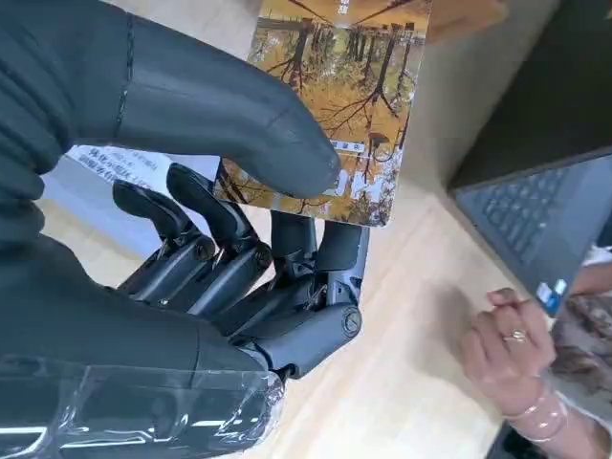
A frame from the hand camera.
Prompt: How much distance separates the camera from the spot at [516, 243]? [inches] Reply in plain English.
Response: The distance between the lens and the spot at [516, 243] is 16.4 in.

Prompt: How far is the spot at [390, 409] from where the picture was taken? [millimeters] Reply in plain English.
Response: In this image, the depth of the spot at [390, 409] is roughly 383 mm.

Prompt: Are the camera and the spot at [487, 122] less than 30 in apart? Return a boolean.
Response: True

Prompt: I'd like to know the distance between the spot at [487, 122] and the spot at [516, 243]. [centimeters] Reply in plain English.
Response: The vector from the spot at [487, 122] to the spot at [516, 243] has a length of 12.9 cm.

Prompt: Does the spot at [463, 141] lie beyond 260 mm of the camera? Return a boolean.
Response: True

